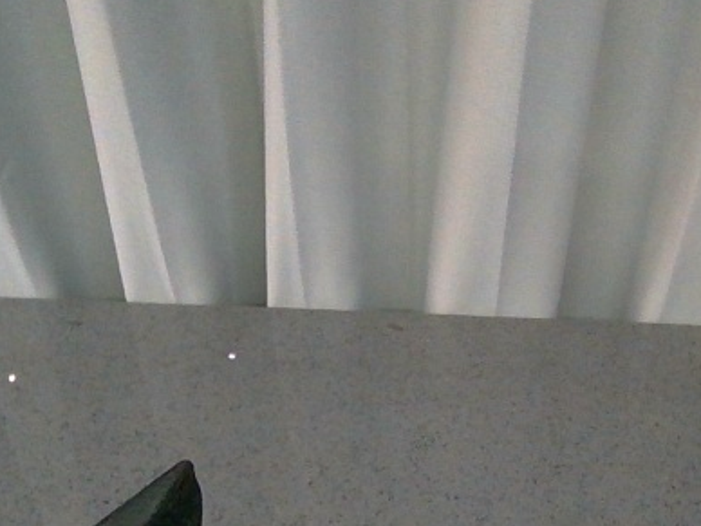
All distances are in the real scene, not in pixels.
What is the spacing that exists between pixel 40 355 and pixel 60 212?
0.476ft

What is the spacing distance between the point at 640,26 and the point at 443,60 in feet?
0.504

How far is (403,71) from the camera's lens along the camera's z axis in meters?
0.603

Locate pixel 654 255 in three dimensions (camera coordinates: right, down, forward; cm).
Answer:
(27.5, -0.7, 63.1)

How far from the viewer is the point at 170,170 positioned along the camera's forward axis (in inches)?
24.88

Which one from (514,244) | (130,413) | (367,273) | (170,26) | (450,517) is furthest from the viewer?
(367,273)

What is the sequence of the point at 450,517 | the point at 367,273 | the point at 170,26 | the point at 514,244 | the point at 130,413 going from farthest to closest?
1. the point at 367,273
2. the point at 514,244
3. the point at 170,26
4. the point at 130,413
5. the point at 450,517

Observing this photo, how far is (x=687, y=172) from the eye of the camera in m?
0.580

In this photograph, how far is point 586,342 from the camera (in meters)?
0.621

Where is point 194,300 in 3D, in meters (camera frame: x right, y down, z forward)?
(-0.147, 0.038, 0.707)

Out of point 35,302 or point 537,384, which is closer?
point 537,384

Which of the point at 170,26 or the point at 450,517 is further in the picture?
the point at 170,26

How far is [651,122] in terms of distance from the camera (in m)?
0.588

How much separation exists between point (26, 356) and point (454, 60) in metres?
0.425

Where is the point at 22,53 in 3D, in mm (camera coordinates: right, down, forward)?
(-262, -166, 628)

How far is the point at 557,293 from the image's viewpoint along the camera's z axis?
663 millimetres

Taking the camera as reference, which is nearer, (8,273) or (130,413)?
(130,413)

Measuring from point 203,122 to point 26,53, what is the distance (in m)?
0.146

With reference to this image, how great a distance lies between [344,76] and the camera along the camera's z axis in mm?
582

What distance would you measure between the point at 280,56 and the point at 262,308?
24.2cm

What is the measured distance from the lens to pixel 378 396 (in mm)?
558

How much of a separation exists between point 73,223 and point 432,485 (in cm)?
43.4

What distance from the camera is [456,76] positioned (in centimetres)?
58.2
